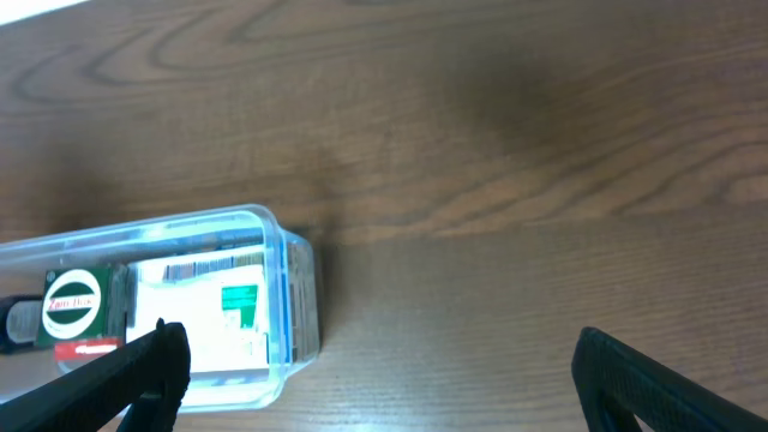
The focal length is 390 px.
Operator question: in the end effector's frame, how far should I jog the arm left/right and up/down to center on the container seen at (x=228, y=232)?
12.1 cm left, then 6.9 cm down

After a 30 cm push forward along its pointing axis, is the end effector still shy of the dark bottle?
no

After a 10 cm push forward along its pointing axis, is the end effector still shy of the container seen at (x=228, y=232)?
yes

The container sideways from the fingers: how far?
12.1 cm left

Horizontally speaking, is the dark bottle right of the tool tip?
no

